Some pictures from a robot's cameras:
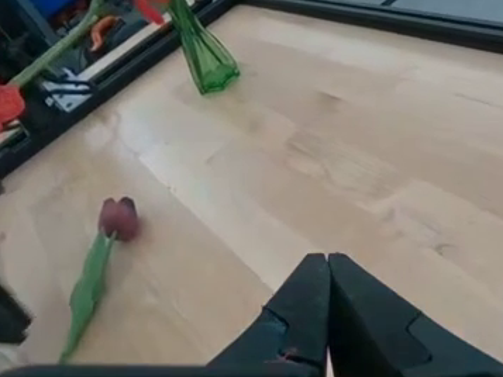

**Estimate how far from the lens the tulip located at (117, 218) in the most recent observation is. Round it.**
The tulip located at (117, 218) in the most recent observation sits about 45 centimeters away.

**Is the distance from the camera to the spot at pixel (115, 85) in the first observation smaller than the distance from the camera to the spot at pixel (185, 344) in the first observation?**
No

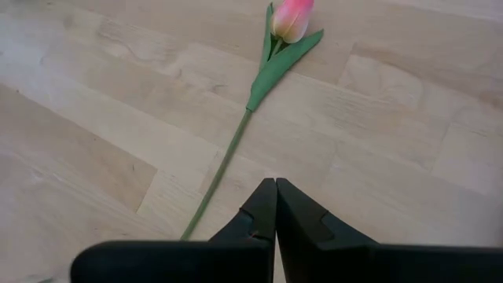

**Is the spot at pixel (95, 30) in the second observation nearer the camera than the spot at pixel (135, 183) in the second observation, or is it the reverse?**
The spot at pixel (135, 183) in the second observation.

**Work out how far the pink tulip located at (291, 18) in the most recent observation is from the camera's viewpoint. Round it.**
The pink tulip located at (291, 18) in the most recent observation sits about 22 centimeters away.

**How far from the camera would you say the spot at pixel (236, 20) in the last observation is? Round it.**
28 centimeters from the camera.

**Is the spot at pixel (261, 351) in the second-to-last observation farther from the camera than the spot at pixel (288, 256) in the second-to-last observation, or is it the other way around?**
I think the spot at pixel (288, 256) in the second-to-last observation.

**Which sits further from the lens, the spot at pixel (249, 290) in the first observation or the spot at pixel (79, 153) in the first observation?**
The spot at pixel (79, 153) in the first observation, by depth.

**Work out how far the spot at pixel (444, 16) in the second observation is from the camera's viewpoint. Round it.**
It's 22 centimeters away.

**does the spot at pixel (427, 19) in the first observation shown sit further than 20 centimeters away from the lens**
Yes

